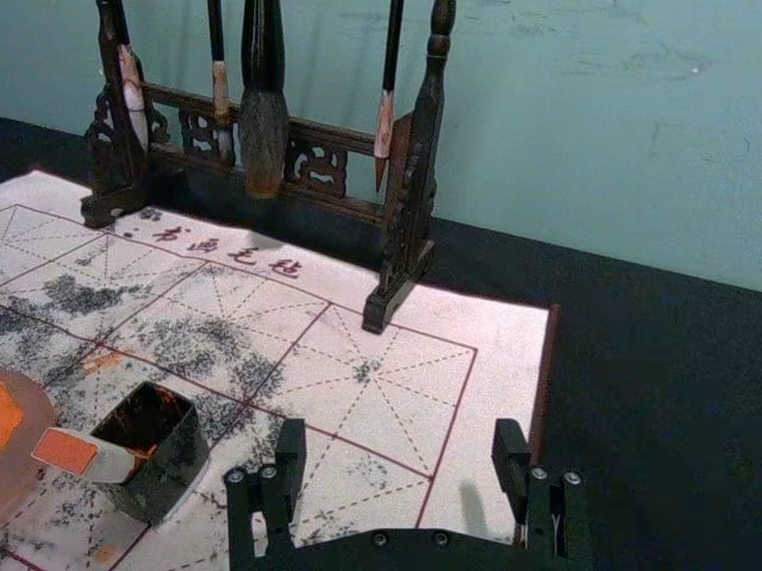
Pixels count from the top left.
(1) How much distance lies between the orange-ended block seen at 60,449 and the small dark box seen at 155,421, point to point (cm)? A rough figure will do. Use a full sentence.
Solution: The direct distance between the orange-ended block seen at 60,449 and the small dark box seen at 155,421 works out to 7 centimetres.
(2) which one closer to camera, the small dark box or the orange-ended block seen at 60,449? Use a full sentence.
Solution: From the camera's viewpoint, the closer of the small dark box and the orange-ended block seen at 60,449 is the orange-ended block.
